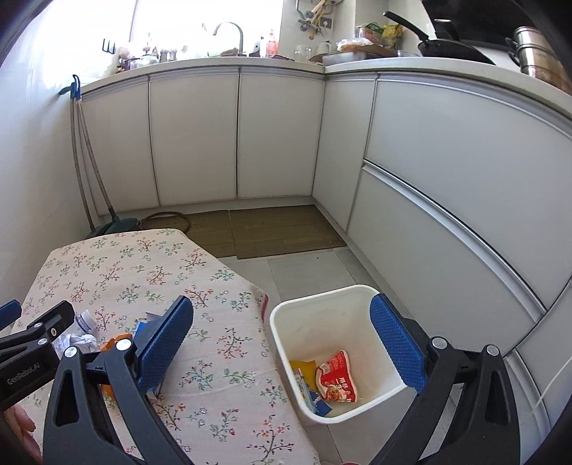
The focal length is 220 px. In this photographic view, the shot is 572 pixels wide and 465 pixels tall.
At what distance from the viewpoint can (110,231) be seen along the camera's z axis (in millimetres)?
718

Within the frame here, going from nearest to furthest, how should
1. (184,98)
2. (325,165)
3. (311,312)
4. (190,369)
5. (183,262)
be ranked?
(190,369) < (311,312) < (183,262) < (184,98) < (325,165)

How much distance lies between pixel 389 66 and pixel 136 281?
86.7 centimetres

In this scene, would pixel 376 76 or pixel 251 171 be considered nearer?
pixel 376 76

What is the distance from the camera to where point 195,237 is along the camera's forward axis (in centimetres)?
95.6

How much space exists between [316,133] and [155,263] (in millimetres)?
932

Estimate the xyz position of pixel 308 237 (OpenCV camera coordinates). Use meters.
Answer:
(0.124, 0.003, 1.020)

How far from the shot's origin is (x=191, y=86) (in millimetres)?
724

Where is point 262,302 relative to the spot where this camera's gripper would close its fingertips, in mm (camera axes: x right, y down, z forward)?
(-42, 105, 333)

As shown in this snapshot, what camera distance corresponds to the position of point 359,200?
0.785m

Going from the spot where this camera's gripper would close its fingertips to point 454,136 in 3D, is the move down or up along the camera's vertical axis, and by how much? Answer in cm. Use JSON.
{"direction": "up", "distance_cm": 26.9}

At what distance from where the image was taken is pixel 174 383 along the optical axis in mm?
234

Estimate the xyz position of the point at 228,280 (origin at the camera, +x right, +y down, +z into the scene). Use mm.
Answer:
(-105, 86, 422)

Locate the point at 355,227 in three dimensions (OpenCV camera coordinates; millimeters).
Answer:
(289, -37, 835)

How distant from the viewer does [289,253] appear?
0.920 m

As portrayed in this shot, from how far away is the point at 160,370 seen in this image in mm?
67

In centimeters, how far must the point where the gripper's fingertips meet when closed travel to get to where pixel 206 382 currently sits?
22.9

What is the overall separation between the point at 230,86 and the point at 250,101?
0.119m

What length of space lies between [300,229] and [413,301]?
25.42 inches

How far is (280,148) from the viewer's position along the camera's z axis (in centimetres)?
101.0

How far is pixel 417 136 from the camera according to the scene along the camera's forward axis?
46.8 cm

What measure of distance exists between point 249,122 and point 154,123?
442mm

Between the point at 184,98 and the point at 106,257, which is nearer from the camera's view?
the point at 106,257

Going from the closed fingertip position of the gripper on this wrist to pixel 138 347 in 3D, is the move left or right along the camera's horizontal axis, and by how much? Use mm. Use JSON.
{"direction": "left", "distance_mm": 55}

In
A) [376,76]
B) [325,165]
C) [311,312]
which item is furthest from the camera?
[325,165]

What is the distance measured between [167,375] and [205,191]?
3.036ft

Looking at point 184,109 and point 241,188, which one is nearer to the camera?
point 184,109
